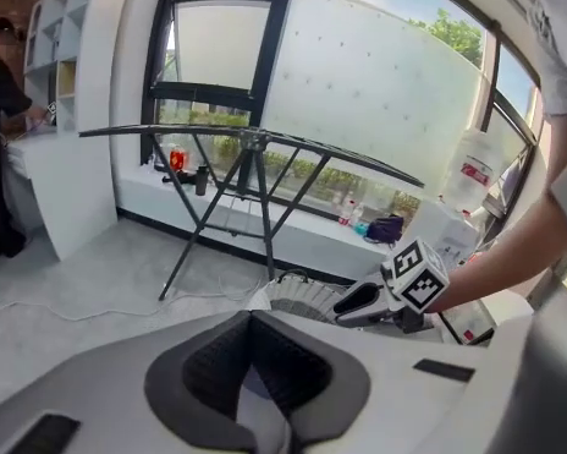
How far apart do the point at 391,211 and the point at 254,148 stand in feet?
4.69

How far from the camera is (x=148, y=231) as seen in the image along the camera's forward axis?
1180 millimetres

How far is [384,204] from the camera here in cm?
147.8

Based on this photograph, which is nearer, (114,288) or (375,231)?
(114,288)

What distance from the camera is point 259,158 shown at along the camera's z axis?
514 millimetres

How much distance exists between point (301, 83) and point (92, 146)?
1419 millimetres

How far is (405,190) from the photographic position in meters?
1.36

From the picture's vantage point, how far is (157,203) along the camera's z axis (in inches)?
44.38

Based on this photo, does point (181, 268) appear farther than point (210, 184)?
No

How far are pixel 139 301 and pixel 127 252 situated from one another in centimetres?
41.2

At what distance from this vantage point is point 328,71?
0.99m

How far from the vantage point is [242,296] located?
1.06 m

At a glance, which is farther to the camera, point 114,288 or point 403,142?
point 403,142

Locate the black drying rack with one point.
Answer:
(248,160)

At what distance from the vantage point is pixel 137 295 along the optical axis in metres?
0.78

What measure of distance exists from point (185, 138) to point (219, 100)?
1.485ft

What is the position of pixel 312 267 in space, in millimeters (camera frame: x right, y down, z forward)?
(214, 296, 1350)

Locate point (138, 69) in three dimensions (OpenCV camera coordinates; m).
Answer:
(-0.959, -1.121, 0.778)
